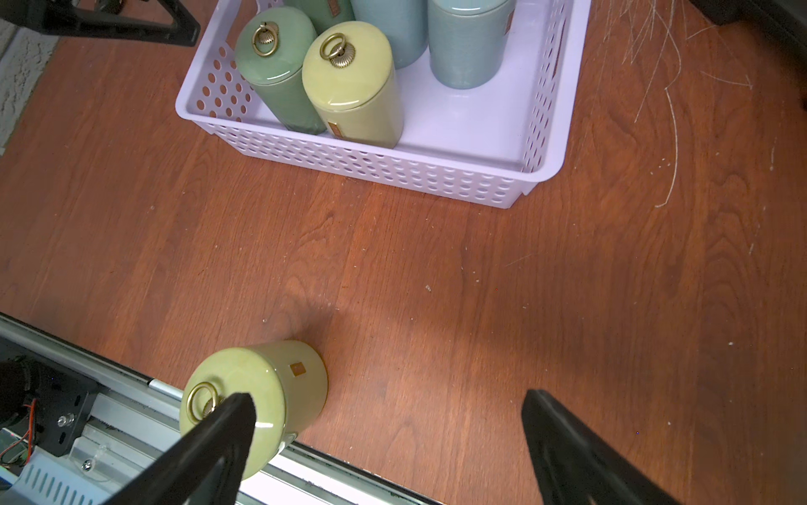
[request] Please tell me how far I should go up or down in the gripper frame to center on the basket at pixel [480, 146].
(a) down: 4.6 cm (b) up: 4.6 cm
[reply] b
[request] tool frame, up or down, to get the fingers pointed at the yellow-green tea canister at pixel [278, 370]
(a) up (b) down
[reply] b
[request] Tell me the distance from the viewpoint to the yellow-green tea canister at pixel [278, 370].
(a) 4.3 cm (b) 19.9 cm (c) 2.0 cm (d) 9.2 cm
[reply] b
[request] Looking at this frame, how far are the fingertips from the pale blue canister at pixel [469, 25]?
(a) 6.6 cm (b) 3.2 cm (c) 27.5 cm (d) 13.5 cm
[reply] c
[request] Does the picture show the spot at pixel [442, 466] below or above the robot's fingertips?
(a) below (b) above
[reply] a
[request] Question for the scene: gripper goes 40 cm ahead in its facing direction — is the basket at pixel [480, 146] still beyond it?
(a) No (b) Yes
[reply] a
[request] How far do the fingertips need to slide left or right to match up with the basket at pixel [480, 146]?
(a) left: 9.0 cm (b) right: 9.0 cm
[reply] b
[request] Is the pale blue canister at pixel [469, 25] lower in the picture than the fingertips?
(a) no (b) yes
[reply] a
